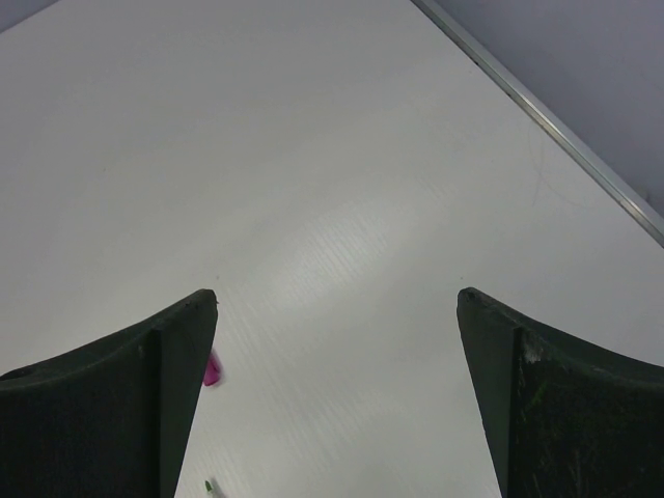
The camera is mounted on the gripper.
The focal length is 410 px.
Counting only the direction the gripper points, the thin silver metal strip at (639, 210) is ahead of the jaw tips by 0.140 metres.
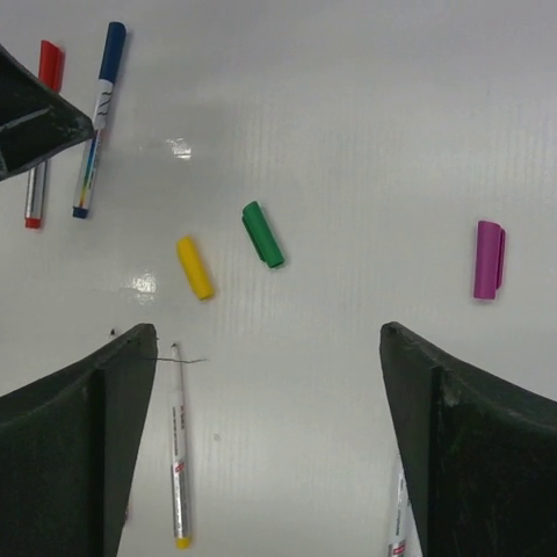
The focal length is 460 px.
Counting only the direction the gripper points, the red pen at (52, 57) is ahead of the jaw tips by 0.264 metres.
